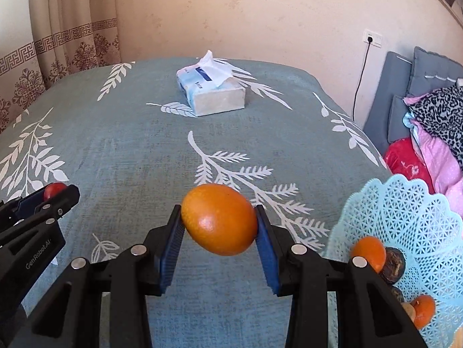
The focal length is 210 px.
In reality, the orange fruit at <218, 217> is 4cm wide.
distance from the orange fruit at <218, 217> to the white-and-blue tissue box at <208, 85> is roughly 27cm
